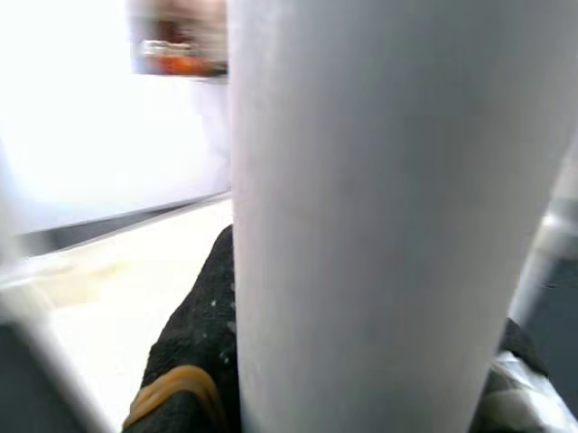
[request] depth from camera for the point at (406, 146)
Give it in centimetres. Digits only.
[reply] 4.5
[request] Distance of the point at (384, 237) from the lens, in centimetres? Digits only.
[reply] 4.9
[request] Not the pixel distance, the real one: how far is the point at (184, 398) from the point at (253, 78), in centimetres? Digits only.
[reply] 4.7
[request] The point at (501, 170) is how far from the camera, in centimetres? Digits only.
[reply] 4.7
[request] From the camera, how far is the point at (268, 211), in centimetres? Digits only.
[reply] 5.4
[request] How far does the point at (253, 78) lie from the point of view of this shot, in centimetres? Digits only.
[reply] 5.0
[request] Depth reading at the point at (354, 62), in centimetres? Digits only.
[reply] 4.3
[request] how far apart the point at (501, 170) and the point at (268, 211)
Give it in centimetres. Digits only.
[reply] 3.2
